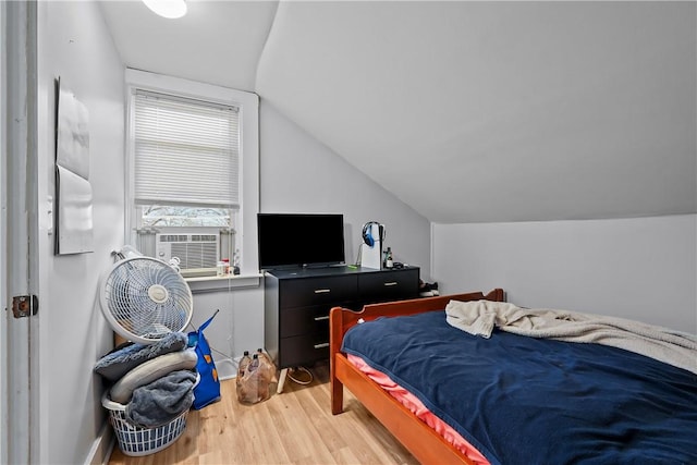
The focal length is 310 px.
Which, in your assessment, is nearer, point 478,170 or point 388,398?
point 388,398

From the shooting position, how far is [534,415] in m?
0.95

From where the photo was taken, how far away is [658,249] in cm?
180

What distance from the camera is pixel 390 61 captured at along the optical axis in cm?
166

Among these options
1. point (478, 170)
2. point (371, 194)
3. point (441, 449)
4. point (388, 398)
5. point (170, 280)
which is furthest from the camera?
point (371, 194)

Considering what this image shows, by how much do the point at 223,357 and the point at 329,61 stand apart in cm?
232

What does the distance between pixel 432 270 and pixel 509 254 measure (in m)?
0.96

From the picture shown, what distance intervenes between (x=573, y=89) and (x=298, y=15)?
1374 millimetres

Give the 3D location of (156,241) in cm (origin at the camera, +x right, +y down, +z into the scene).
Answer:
(-144, 7, 235)

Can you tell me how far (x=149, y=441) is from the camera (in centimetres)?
162

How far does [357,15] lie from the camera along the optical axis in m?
1.50

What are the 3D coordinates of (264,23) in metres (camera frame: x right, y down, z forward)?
(-0.50, -1.23, 1.84)

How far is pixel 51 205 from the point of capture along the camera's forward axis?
1062mm

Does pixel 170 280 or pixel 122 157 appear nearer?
pixel 170 280

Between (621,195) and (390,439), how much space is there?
1.88 metres

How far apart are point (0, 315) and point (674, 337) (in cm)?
257

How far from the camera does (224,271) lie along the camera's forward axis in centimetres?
254

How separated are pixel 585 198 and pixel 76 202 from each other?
103 inches

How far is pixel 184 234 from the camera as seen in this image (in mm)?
2443

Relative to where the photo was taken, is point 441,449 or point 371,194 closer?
point 441,449

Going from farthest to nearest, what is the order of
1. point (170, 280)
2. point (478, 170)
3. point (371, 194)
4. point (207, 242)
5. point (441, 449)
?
point (371, 194)
point (207, 242)
point (478, 170)
point (170, 280)
point (441, 449)

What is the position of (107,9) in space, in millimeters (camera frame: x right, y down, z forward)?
(-1323, -1225, 1715)

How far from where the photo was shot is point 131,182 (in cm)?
227
